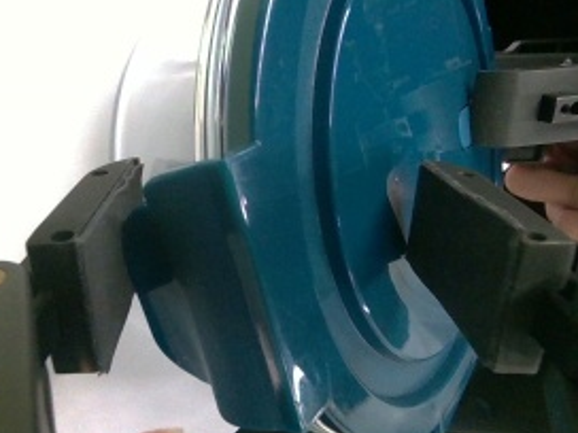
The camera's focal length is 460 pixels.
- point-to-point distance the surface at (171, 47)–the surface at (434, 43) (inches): 3.5
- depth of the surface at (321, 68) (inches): 3.5
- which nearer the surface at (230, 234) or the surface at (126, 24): surface at (230, 234)
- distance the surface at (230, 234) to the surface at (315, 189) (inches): 0.9
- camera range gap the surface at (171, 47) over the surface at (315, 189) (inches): 2.8
